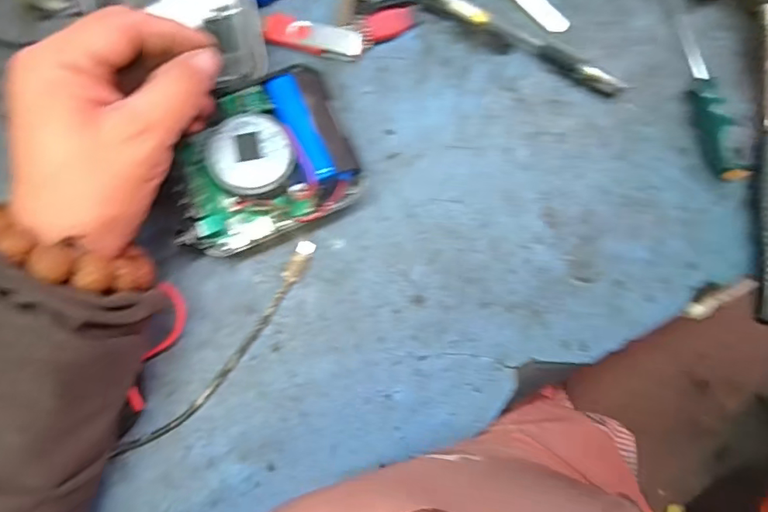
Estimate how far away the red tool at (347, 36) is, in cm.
35.0
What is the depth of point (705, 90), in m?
0.347
